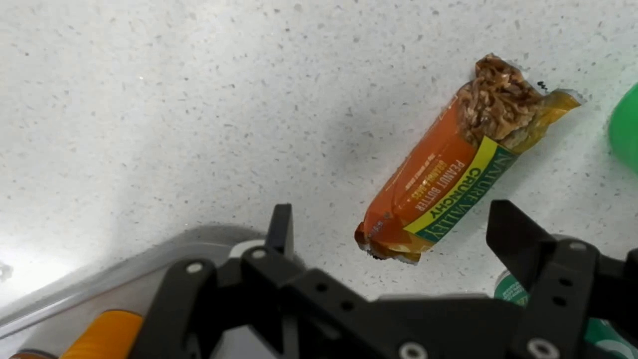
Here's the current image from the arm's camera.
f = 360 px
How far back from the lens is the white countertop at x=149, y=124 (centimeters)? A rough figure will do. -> Approx. 21 cm.
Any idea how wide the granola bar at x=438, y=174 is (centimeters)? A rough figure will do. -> Approx. 4 cm.
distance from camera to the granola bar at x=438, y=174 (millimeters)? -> Approx. 180 mm.
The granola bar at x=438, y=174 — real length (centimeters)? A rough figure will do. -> Approx. 12 cm.
